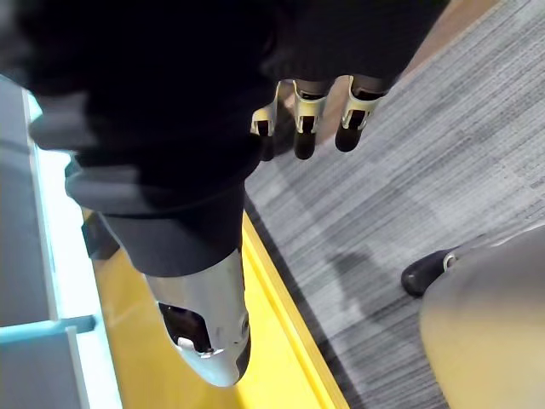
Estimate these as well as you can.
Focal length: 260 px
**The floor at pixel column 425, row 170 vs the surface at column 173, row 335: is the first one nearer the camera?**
no

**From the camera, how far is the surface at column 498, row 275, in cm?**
~18.2 cm

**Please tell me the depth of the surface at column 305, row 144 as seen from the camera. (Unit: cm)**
~17.9 cm

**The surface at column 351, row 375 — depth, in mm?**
~557 mm

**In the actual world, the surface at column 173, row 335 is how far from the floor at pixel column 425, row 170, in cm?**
~61.6 cm

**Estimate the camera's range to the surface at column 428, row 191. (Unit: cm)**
~54.3 cm

